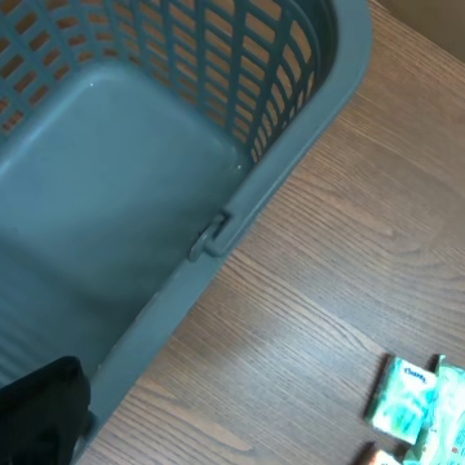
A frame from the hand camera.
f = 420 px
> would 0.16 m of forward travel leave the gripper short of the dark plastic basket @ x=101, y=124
yes
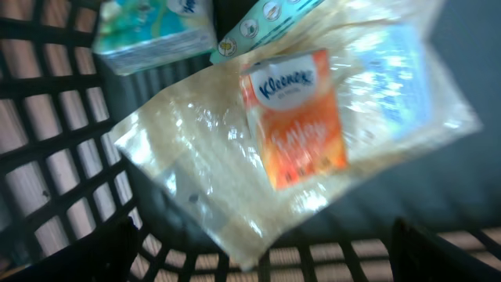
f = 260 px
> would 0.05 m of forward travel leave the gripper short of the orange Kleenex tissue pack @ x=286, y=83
yes
